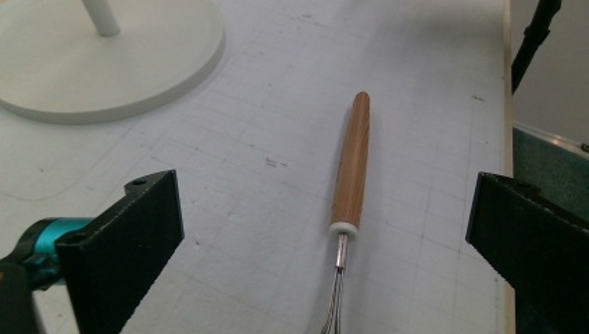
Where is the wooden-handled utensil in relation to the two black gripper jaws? Between them, on the table
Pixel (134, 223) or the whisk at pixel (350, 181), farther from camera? The whisk at pixel (350, 181)
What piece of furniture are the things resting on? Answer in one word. Table
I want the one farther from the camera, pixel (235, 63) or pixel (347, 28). Pixel (347, 28)
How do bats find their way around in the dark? Many bats use echolocation, making high-pitched calls and listening for the echoes.
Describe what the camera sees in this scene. A utensil with a wooden handle and metal wires, which looks like a whisk, lies on a white, scuffed tabletop. Black gripper jaws come in from the left and right edges, and a round white base with a post stands at the upper left. Past the table's edge on the right, some dark green flooring is visible.
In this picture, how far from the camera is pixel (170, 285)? 0.168 m
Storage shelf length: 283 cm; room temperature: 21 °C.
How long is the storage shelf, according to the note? 283 cm
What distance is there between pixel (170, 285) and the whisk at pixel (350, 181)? 0.122 m
